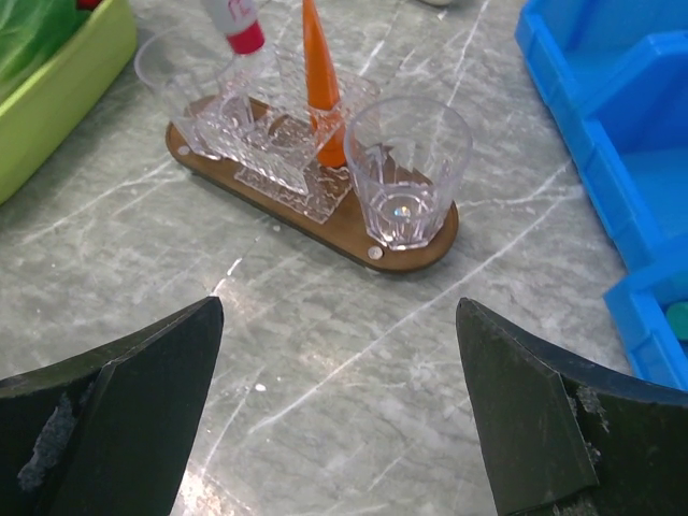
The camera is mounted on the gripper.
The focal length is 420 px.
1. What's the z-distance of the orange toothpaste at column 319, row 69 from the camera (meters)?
about 0.285 meters
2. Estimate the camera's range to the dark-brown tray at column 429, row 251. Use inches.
about 13.3 inches
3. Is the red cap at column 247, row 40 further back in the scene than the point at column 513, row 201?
no
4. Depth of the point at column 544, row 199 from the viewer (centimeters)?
about 38.5 centimeters
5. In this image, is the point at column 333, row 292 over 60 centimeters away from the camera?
no
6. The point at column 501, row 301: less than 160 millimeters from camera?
no
